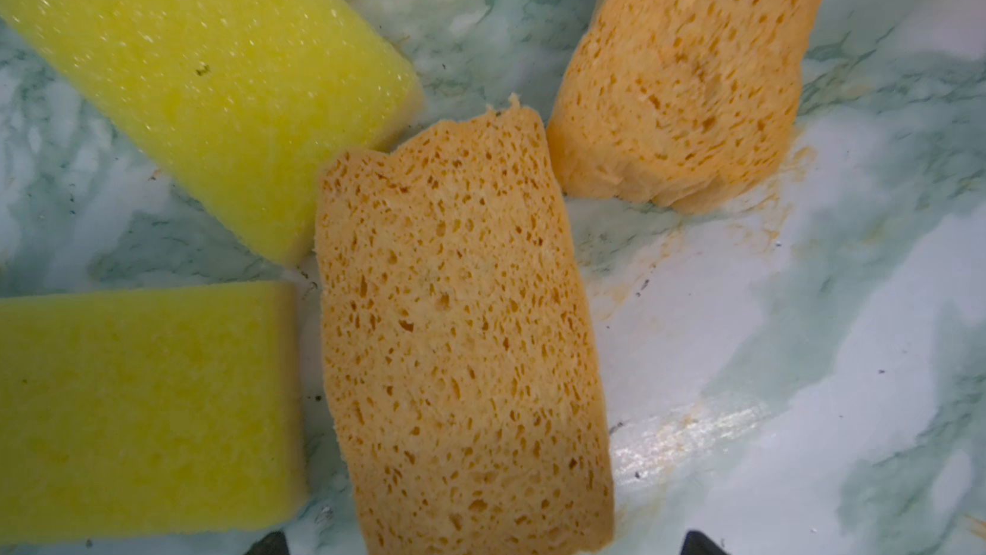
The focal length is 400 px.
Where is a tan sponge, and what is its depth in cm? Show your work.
Pixel: (460, 362)
Opposite edges: (324, 381), (590, 319)
Size in pixels = sqrt((590 - 324)**2 + (381 - 319)**2) = 273 px
Physical size ~ 6.9 cm
Depth = focal length * physical size / size in pixels = 400 * 6.9 / 273 = 10.1 cm
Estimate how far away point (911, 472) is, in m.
0.130
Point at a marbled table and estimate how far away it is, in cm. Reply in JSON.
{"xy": [812, 362], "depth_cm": 13.0}
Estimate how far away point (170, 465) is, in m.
0.117
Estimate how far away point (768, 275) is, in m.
0.130
